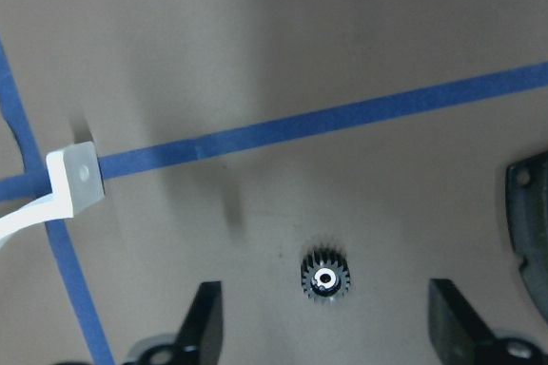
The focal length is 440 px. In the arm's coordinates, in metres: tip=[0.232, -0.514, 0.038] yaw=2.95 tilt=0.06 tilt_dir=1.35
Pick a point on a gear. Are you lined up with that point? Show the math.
Gear: pixel (323, 271)
Where the gripper would land: (318, 257)
Gap right in the picture ≈ 0.002 m
Gap up in the picture ≈ -0.006 m
Picture right, in the arm's axes = (cos(yaw), sin(yaw)) = (cos(2.95), sin(2.95)) = (-0.982, 0.190)
Picture up, in the arm's axes = (-sin(yaw), cos(yaw)) = (-0.190, -0.982)
Move = gap right * picture right + gap up * picture up = 0.002 * (-0.982, 0.190) + (-0.006) * (-0.190, -0.982) = (-0.001, 0.006) m
Target = tip + move = (0.232, -0.514) + (-0.001, 0.006) = (0.231, -0.508) m
Distance to move = sqrt((-0.001)^2 + 0.006^2) = 0.006 m
Lined up (within 0.02 m)? 0.006 < 0.02, so yes
